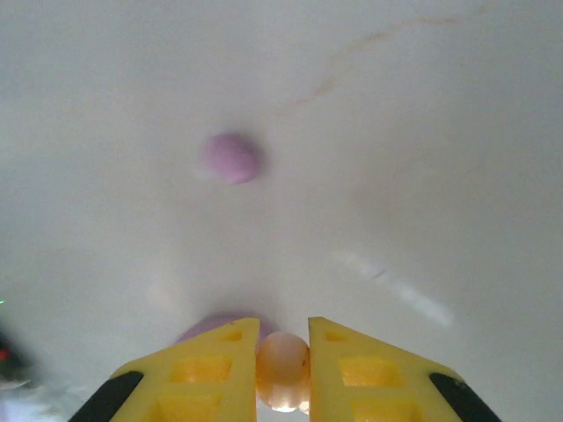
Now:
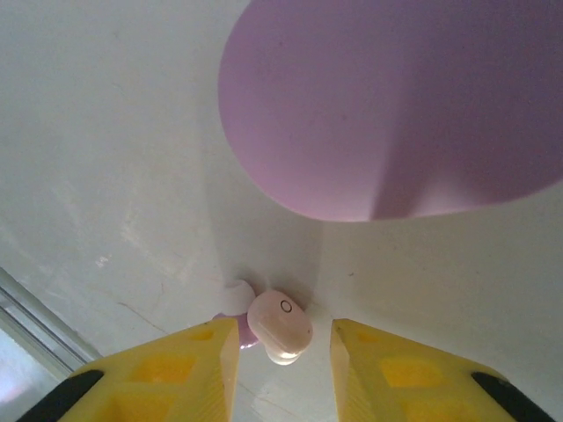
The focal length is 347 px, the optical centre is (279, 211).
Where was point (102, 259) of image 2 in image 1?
hidden
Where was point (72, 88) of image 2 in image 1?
[112, 311]
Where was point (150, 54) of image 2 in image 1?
[147, 311]
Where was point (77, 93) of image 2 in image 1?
[115, 314]
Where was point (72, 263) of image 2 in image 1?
hidden
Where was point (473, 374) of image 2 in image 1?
on the gripper
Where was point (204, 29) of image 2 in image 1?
[168, 310]
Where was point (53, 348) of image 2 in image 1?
out of view
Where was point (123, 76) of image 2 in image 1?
[136, 314]
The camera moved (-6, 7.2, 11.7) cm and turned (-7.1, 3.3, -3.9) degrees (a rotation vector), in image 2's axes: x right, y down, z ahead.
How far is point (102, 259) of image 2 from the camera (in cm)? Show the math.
In image 1: hidden, so can't triangulate
Depth by eye: about 15.4 cm
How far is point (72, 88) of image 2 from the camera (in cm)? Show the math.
In image 1: (112, 311)
Lens distortion: small
With the camera's turn undone = (112, 311) rotated by (7.1, -3.3, 3.9) degrees = (86, 256)
Disparity in y = 256 - 88 = 168 px
Pixels from centre = 256 - 211 = 45 px
Depth = (focal length * move down - pixels from centre * move ahead) / disparity = (347 * 7.2 - 45 * 11.7) / 168 = (2498.4 - 526.5) / 168 = 1971.9 / 168 = 11.7 cm
